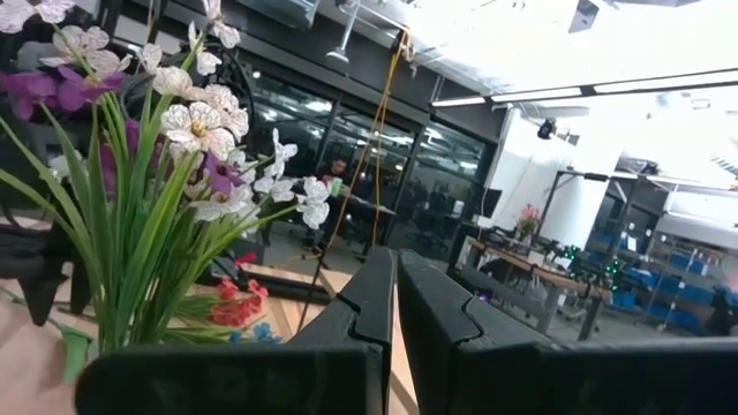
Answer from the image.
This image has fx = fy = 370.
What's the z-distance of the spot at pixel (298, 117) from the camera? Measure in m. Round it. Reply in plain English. 4.2 meters.
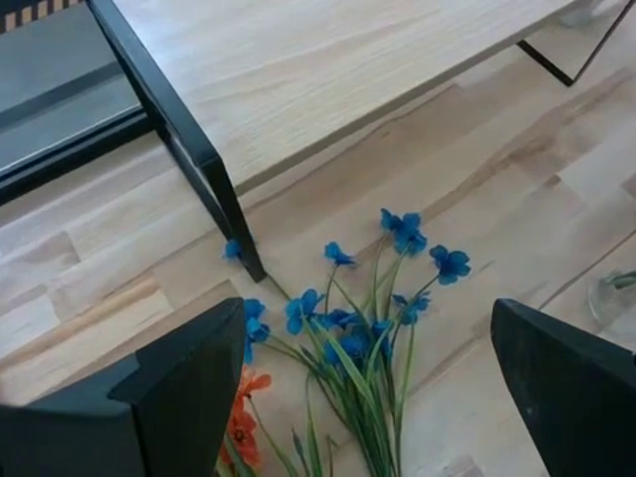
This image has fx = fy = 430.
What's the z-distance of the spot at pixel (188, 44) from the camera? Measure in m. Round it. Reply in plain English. 0.3 meters.
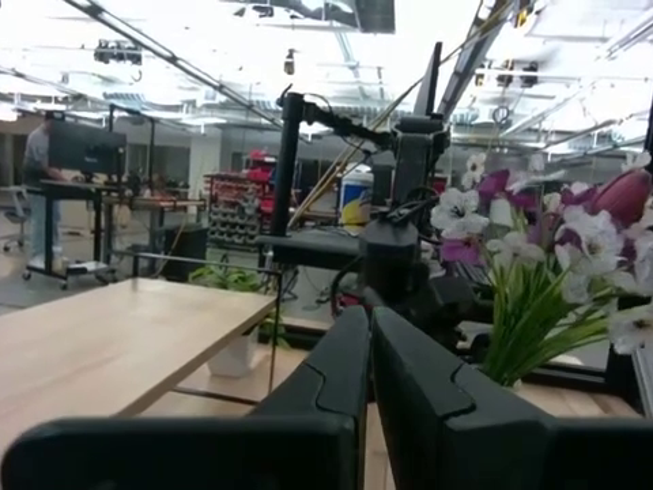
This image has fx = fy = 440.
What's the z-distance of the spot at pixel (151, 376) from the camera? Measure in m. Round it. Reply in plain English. 0.3 meters.
